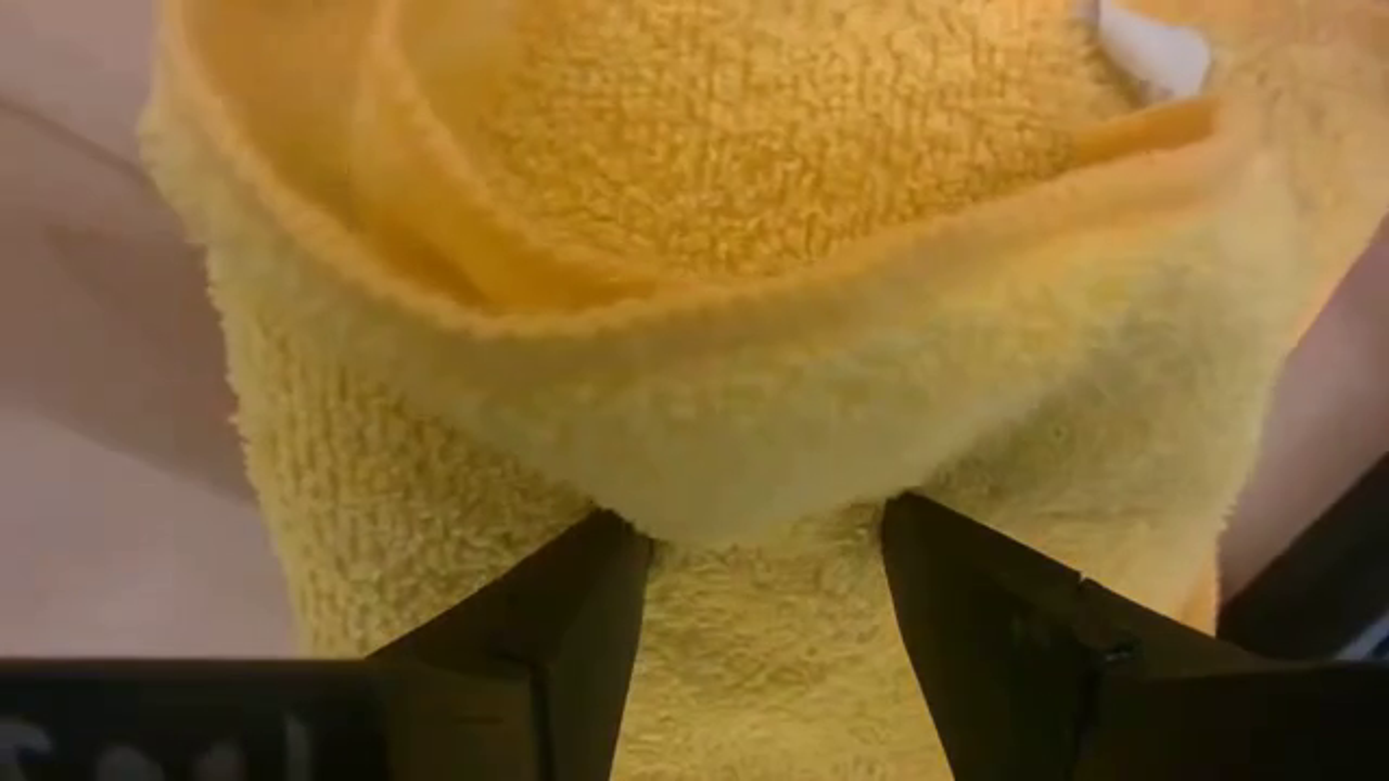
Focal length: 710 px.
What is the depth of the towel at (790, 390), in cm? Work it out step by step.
True span ≈ 14.2 cm
Endpoints: (233, 390), (1270, 390)
Span in pixels = 1270 - 233 = 1037 px
Depth = focal length · true span / span in pixels = 710 · 14.2 / 1037 = 9.7 cm
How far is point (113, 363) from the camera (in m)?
0.082
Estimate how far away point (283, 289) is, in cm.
8.0
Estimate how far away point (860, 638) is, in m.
0.112
